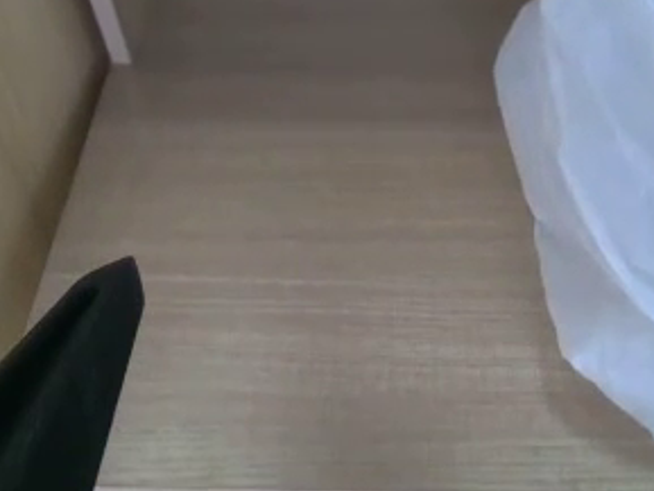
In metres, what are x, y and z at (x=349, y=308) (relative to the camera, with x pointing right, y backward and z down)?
(0.012, -0.429, 0.037)

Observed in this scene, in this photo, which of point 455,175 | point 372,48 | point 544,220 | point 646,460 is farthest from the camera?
point 372,48

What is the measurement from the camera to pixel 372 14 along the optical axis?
1.981 ft

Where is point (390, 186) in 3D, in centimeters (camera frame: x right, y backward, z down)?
(3.9, -48.8, -3.6)

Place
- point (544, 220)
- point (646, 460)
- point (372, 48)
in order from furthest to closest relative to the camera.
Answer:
point (372, 48) → point (544, 220) → point (646, 460)

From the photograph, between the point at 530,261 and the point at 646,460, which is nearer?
the point at 646,460

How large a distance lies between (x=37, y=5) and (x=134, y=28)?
93mm

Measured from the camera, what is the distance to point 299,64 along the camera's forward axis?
0.567m

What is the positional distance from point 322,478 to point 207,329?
11.0 cm

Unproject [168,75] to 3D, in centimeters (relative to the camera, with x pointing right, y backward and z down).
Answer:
(-11.5, -56.0, -12.1)

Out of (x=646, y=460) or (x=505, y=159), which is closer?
(x=646, y=460)

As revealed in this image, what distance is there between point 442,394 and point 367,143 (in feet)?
0.634

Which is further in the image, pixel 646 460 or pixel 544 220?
pixel 544 220

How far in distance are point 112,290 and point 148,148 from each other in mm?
414

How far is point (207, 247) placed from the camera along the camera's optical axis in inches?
18.05

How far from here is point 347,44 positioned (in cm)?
58.0

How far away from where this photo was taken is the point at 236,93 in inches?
21.50

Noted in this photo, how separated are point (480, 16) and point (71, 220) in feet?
1.133

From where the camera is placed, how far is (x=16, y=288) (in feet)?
1.583

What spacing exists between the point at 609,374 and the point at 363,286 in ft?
0.481

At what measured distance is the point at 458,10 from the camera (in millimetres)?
607

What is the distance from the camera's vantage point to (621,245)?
367 mm

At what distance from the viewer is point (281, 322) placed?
16.67 inches
